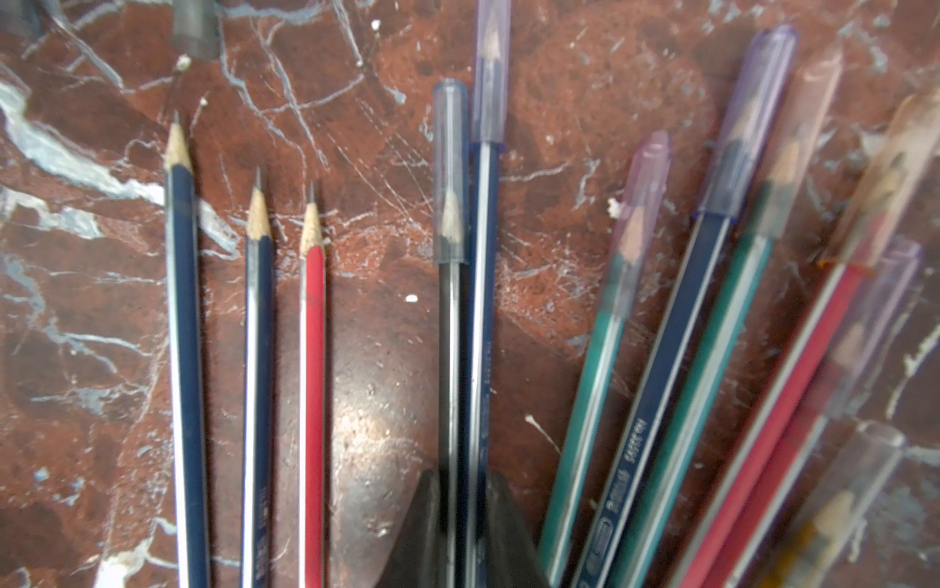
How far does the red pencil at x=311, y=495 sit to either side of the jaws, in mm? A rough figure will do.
44 left
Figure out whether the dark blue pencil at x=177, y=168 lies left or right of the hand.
left
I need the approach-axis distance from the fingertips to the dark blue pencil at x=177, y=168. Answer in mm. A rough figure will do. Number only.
38
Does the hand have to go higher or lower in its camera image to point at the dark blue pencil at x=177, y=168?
up
